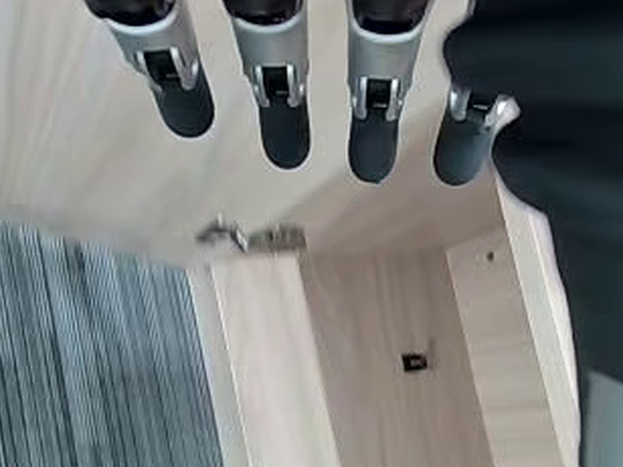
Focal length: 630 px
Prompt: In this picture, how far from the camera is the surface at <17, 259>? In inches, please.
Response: 24.5

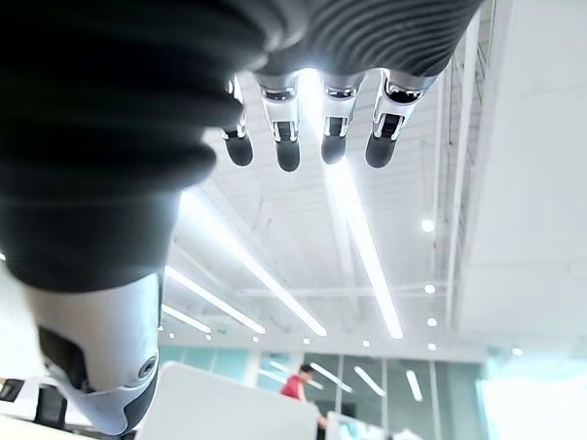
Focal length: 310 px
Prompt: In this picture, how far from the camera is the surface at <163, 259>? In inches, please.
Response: 2.8

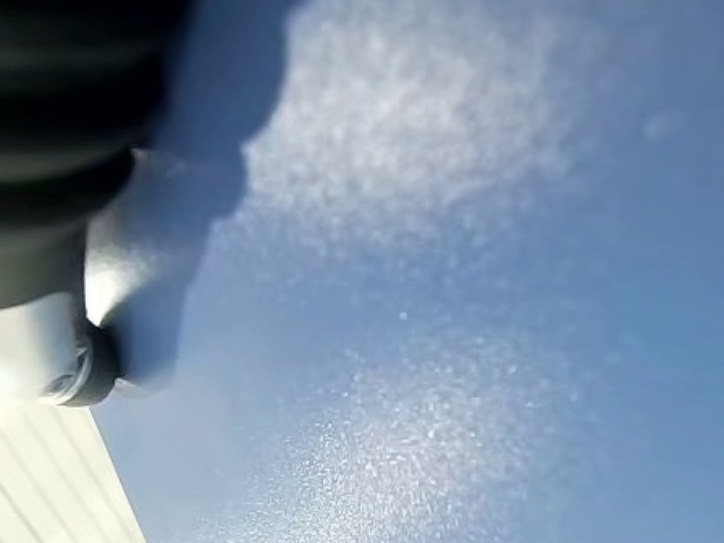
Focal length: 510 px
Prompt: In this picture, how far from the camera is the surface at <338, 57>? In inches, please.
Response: 3.7

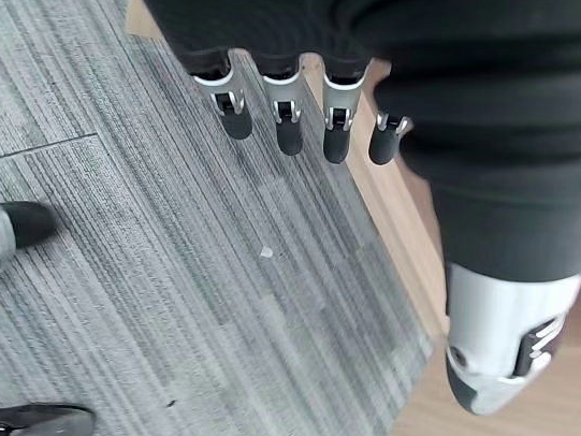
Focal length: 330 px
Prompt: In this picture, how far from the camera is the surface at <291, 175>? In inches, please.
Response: 31.4

